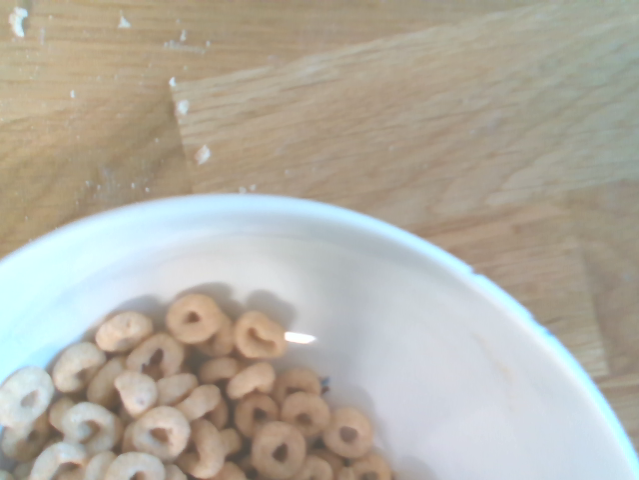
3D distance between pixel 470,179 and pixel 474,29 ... 1.6 in
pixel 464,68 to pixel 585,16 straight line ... 1.3 in
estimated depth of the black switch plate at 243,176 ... not in this picture
